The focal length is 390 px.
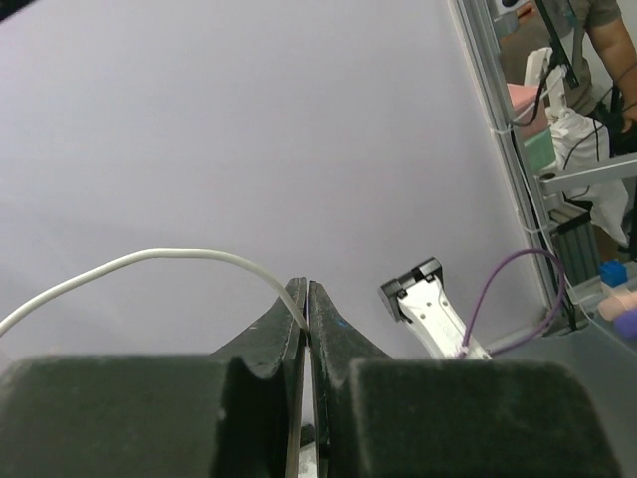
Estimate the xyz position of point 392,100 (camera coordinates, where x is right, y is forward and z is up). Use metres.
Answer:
(0.149, 0.706, 0.259)

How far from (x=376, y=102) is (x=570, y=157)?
98.8 cm

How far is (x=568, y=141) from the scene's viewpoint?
132.0 cm

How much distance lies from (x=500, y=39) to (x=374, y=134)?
0.267m

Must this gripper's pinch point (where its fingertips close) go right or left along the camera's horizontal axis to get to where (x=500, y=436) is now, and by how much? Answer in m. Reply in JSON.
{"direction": "right", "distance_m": 0.016}

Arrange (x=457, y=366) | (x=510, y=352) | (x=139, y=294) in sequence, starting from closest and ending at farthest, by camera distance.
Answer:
(x=457, y=366), (x=139, y=294), (x=510, y=352)

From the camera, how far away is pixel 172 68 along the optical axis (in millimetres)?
652

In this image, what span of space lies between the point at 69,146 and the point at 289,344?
74.4cm

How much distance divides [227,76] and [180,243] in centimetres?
31.5

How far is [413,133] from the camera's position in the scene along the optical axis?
0.727m

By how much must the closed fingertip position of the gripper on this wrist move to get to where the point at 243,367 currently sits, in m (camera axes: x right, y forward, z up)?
(-0.005, -0.114, 0.007)

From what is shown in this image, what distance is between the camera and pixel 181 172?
2.315ft

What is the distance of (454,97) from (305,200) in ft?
1.099

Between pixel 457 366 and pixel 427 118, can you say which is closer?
pixel 457 366

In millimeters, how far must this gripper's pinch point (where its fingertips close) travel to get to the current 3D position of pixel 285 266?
632

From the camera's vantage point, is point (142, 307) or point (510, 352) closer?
point (142, 307)

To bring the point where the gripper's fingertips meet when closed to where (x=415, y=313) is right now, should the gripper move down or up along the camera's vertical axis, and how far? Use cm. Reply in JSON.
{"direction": "down", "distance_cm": 8.0}

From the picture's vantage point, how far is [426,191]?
0.762 metres

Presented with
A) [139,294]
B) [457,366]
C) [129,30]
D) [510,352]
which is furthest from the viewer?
[510,352]

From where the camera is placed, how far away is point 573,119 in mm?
1318

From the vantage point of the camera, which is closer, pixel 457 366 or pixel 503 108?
pixel 457 366

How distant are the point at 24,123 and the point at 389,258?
2.304 feet

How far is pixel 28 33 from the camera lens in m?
0.615

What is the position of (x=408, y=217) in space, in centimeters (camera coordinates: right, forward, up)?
(19.4, 77.5, 5.0)

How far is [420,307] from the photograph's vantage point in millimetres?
545

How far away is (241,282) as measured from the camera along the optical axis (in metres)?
0.779

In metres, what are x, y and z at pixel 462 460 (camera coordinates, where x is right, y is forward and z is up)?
(0.011, 0.029, -0.016)
